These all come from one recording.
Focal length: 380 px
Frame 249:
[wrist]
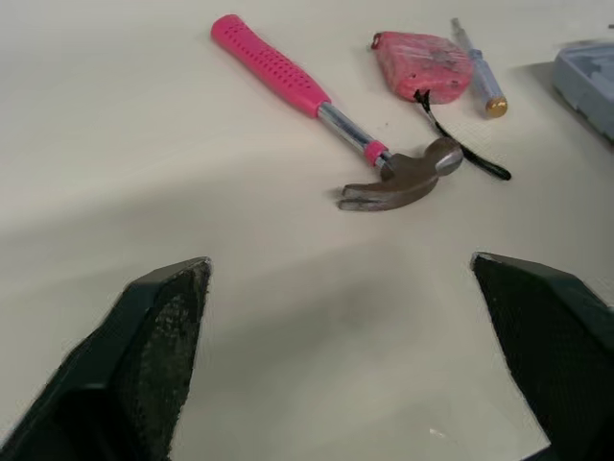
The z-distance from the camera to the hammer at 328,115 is 198 mm.
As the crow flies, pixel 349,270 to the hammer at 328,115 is 88 mm.
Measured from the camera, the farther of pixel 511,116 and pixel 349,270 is pixel 511,116.
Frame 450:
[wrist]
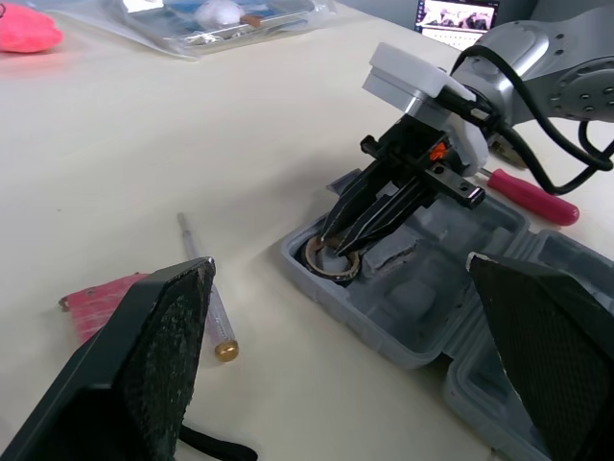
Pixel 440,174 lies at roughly 226 mm from the camera.
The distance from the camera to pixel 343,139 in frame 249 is 201 mm.
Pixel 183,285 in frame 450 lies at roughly 80 mm from the camera.
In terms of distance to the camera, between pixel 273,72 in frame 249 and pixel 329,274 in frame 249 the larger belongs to pixel 273,72 in frame 249.
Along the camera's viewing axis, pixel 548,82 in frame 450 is 231 mm out.
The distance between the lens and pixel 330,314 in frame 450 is 230 mm.
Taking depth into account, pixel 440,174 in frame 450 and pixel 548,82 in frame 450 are 91 mm apart.
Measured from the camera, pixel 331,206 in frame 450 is 305 mm away.
